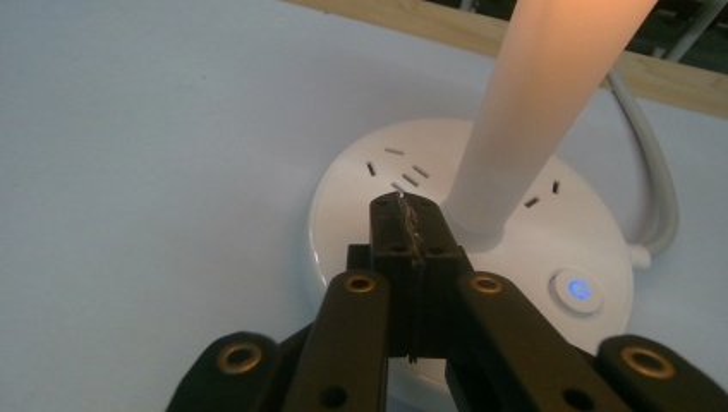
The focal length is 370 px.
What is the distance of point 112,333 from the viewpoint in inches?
5.25

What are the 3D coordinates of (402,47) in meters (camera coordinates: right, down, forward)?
(0.026, -0.107, 0.251)

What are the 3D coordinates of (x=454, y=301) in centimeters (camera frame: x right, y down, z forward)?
(1.8, 1.9, 7.3)

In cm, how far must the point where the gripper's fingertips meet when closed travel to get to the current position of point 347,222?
2.5

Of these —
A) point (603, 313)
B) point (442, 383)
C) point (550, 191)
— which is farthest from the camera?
point (550, 191)

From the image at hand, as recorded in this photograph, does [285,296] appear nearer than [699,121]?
Yes

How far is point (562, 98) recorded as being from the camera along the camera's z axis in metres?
0.08

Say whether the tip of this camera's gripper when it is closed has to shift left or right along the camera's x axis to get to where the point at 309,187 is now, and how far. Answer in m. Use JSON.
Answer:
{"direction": "left", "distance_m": 0.034}

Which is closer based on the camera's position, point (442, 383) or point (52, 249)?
point (442, 383)

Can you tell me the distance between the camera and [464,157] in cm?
11.1

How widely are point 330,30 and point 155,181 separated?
157 millimetres

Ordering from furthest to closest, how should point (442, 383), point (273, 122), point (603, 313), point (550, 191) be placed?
1. point (273, 122)
2. point (550, 191)
3. point (603, 313)
4. point (442, 383)

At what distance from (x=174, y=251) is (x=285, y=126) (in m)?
0.09

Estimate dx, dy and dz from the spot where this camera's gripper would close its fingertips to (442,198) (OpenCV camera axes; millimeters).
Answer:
(21, -9, 28)

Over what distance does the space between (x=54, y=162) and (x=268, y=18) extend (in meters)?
0.16

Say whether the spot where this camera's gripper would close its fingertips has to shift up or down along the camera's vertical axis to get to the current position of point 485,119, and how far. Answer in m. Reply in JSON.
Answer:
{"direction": "up", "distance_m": 0.028}

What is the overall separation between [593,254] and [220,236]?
144mm

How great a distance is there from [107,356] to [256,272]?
5.7 centimetres

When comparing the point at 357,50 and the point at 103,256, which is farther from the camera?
the point at 357,50

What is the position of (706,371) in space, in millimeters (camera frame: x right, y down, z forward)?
(129, 62, 139)

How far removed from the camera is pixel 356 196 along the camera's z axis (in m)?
0.14

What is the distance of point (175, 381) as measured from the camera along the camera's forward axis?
126 millimetres

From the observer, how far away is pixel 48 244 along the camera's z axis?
0.497ft

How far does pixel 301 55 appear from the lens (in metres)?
0.24

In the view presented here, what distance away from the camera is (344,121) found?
20.5 cm

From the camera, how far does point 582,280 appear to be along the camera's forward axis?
4.81 inches

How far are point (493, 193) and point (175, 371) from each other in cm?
12.1
